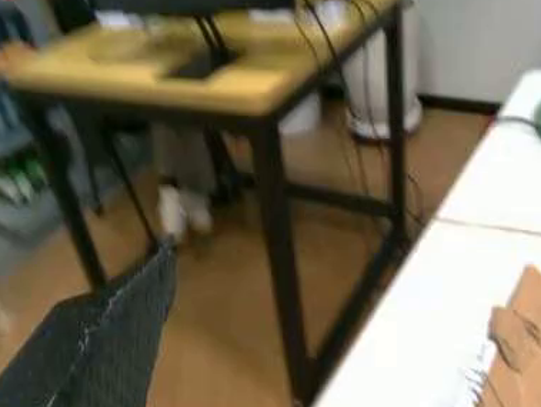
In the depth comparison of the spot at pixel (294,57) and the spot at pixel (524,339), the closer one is the spot at pixel (524,339).
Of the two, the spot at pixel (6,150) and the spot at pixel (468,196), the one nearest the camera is the spot at pixel (468,196).
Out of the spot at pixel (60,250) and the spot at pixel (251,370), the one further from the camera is the spot at pixel (60,250).
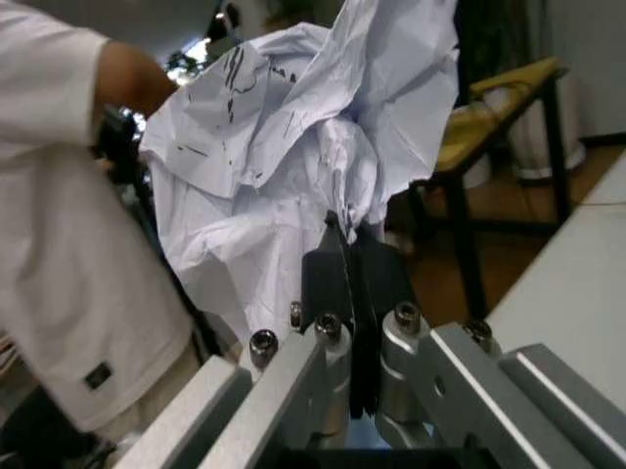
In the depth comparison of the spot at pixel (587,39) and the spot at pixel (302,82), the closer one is the spot at pixel (302,82).
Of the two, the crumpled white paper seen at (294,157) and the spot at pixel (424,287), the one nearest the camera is the crumpled white paper seen at (294,157).
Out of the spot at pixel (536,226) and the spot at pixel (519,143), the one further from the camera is the spot at pixel (519,143).
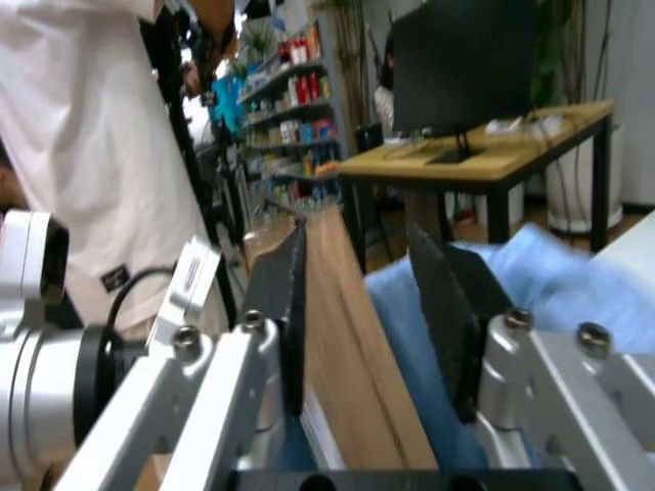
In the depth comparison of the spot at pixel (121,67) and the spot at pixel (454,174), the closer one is the spot at pixel (121,67).
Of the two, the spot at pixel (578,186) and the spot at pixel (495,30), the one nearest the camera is the spot at pixel (495,30).
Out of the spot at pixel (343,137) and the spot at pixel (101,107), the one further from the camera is the spot at pixel (343,137).
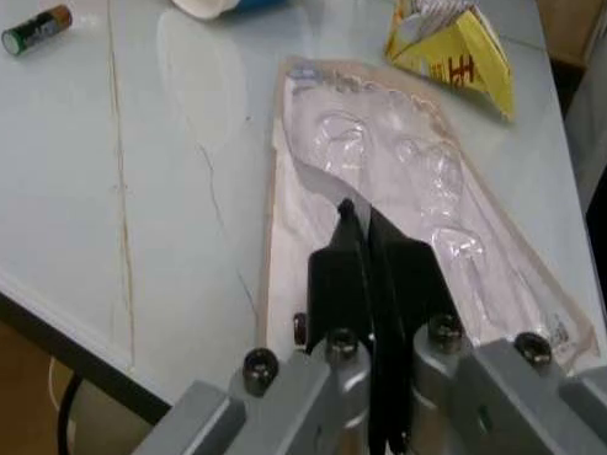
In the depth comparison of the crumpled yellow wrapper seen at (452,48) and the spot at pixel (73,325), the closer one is the spot at pixel (73,325).
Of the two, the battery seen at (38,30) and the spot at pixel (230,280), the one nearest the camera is the spot at pixel (230,280).
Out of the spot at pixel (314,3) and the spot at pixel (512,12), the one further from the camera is the spot at pixel (512,12).
